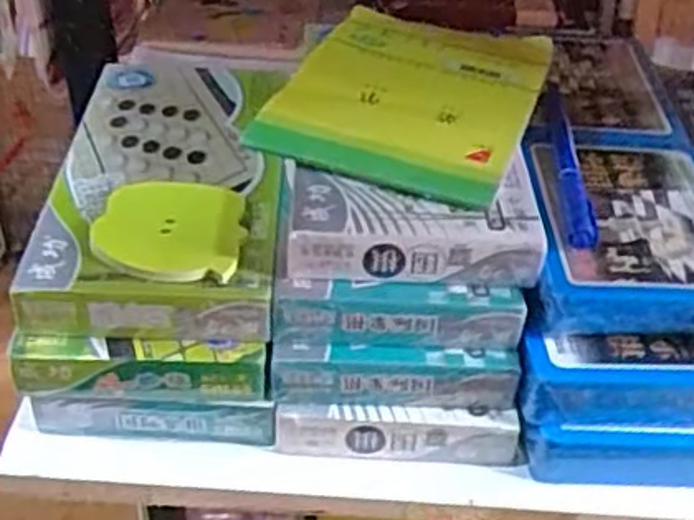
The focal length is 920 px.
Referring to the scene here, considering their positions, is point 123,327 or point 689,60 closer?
point 123,327

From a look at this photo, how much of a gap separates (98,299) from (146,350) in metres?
0.035

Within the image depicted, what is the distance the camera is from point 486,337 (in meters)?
0.426

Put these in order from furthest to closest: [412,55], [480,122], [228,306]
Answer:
[412,55] → [480,122] → [228,306]

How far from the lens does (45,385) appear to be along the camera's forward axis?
0.425 meters

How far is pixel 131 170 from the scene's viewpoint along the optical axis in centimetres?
48.5

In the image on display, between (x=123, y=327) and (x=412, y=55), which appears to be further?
(x=412, y=55)

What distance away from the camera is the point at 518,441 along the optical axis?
17.23 inches

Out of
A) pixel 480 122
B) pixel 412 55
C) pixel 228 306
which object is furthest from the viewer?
pixel 412 55

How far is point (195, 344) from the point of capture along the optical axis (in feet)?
1.397

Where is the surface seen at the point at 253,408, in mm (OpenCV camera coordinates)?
(-44, 70, 437)

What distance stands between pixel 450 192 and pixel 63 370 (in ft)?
0.640

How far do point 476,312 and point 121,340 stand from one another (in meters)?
0.163

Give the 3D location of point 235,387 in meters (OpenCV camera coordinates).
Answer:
(-0.052, 0.059, 0.430)

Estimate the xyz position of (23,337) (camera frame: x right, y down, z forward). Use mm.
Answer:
(-145, 35, 417)

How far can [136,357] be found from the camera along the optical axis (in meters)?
0.425

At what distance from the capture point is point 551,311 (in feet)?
1.387

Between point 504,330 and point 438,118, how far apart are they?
12.3 centimetres

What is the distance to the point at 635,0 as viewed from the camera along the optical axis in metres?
0.635

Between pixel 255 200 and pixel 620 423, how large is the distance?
0.676 ft

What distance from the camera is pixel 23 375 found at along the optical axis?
0.422 metres

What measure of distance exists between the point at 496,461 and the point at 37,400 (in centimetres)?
22.0

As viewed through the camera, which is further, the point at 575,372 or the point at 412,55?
the point at 412,55
